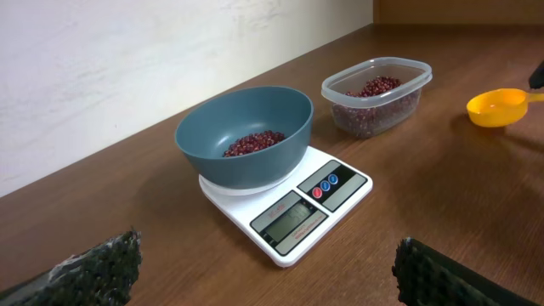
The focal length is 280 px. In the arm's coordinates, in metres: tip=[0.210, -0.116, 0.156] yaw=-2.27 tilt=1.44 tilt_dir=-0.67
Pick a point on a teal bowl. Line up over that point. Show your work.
Teal bowl: at (246, 161)
Where the gripper would land: below the picture
Offset right in the picture ≈ -0.040 m
Offset up in the picture ≈ 0.160 m
Picture right, in the arm's axes = (cos(yaw), sin(yaw)) = (cos(-2.27), sin(-2.27)) = (-0.644, -0.765)
Picture up, in the arm's axes = (-sin(yaw), cos(yaw)) = (0.765, -0.644)
Move = offset right × picture right + offset up × picture up = -0.040 × (-0.644, -0.765) + 0.160 × (0.765, -0.644) = (0.148, -0.072) m
Target = tip + move = (0.210, -0.116) + (0.148, -0.072) = (0.358, -0.188) m
Length of the move = √(0.148² + (-0.072)²) = 0.165 m
Lined up before the move (within 0.02 m)? 0.165 ≥ 0.02, so no
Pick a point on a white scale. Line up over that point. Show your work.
White scale: at (307, 200)
Where the gripper would land: below the picture
Offset right in the picture ≈ 0.009 m
Offset up in the picture ≈ 0.172 m
Picture right, in the arm's axes = (cos(yaw), sin(yaw)) = (cos(-2.27), sin(-2.27)) = (-0.644, -0.765)
Picture up, in the arm's axes = (-sin(yaw), cos(yaw)) = (0.765, -0.644)
Move = offset right × picture right + offset up × picture up = 0.009 × (-0.644, -0.765) + 0.172 × (0.765, -0.644) = (0.126, -0.118) m
Target = tip + move = (0.210, -0.116) + (0.126, -0.118) = (0.336, -0.234) m
Length of the move = √(0.126² + (-0.118)²) = 0.173 m
Lined up before the move (within 0.02 m)? 0.173 ≥ 0.02, so no
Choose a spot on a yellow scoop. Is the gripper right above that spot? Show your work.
Yellow scoop: at (498, 105)
Where the gripper would land: below the picture
Offset right in the picture ≈ 0.293 m
Offset up in the picture ≈ 0.296 m
Picture right, in the arm's axes = (cos(yaw), sin(yaw)) = (cos(-2.27), sin(-2.27)) = (-0.644, -0.765)
Picture up, in the arm's axes = (-sin(yaw), cos(yaw)) = (0.765, -0.644)
Move = offset right × picture right + offset up × picture up = 0.293 × (-0.644, -0.765) + 0.296 × (0.765, -0.644) = (0.038, -0.415) m
Target = tip + move = (0.210, -0.116) + (0.038, -0.415) = (0.248, -0.531) m
Length of the move = √(0.038² + (-0.415)²) = 0.417 m
Lined up (within 0.02 m)? 0.417 ≥ 0.02, so no
